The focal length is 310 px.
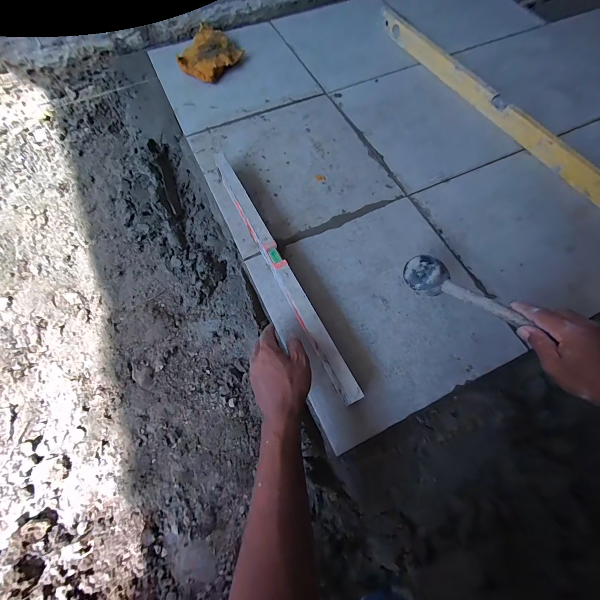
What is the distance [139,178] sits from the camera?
0.745m

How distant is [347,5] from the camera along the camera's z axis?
1072 millimetres

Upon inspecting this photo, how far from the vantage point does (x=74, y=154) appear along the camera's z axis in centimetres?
85.2

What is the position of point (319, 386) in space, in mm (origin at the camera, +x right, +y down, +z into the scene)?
(33, 147, 532)

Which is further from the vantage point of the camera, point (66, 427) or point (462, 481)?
point (66, 427)

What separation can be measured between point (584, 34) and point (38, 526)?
184.9 centimetres

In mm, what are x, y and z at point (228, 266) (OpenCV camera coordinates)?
(-151, -70, 655)

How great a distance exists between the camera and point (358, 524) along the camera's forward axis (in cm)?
46.7

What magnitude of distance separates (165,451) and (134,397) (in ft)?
0.379

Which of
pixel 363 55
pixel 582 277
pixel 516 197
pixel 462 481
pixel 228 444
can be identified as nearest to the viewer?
pixel 462 481

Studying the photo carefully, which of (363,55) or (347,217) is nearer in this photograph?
(347,217)

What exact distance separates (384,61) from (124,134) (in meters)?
0.775

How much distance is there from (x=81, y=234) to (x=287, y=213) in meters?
0.499

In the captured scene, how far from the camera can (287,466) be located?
35.8cm

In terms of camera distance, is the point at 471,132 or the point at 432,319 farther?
the point at 471,132

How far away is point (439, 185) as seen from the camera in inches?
28.44

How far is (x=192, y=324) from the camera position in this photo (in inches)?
25.11

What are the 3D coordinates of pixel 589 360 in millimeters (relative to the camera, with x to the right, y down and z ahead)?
(320, 67, 345)

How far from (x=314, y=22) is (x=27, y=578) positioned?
4.935ft

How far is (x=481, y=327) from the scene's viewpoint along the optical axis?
1.872 ft

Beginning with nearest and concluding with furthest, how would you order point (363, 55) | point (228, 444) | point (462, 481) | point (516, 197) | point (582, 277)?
point (462, 481) < point (228, 444) < point (582, 277) < point (516, 197) < point (363, 55)

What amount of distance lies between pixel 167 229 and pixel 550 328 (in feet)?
2.342

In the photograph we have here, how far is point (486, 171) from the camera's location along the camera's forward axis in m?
0.727
